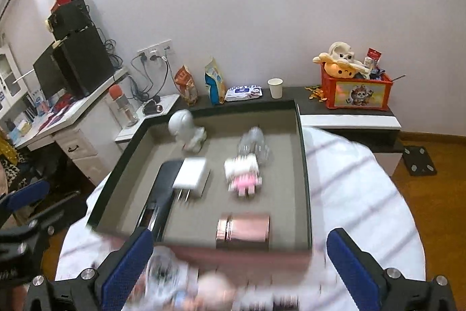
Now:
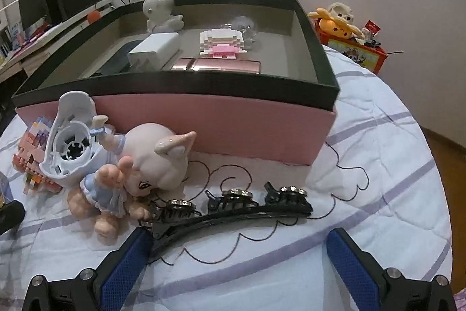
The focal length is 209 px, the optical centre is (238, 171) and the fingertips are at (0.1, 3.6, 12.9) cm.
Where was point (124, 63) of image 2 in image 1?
[169, 192]
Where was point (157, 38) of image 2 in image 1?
[191, 167]
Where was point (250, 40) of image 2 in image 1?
[264, 154]
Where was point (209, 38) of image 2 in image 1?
[233, 172]
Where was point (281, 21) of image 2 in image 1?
[287, 121]
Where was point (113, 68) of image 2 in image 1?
[162, 198]
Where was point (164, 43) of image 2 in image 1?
[198, 175]
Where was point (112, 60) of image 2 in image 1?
[157, 186]
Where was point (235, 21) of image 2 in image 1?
[248, 135]
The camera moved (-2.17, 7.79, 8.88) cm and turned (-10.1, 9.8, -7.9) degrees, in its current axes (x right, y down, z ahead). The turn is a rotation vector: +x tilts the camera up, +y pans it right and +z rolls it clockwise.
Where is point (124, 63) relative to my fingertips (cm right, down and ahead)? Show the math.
In image 1: (169, 192)
Lens distortion: too large to triangulate
Depth ≈ 17.8 cm
Right of the camera ≈ -12.4 cm
Down from the camera ≈ -11.6 cm
Offset = (right, down, depth) - fingertips = (-12.4, -11.6, 17.8) - (0.1, 3.6, 12.9) = (-12.5, -15.2, 4.9) cm
Would closing now pinch that exact spot? no
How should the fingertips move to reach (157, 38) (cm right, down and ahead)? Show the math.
In image 1: (191, 167)
Lens distortion: too large to triangulate
Depth ≈ 18.1 cm
Right of the camera ≈ -8.8 cm
Down from the camera ≈ -14.4 cm
Offset = (right, down, depth) - fingertips = (-8.8, -14.4, 18.1) - (0.1, 3.6, 12.9) = (-8.9, -18.0, 5.2) cm
Would closing now pinch that exact spot? no
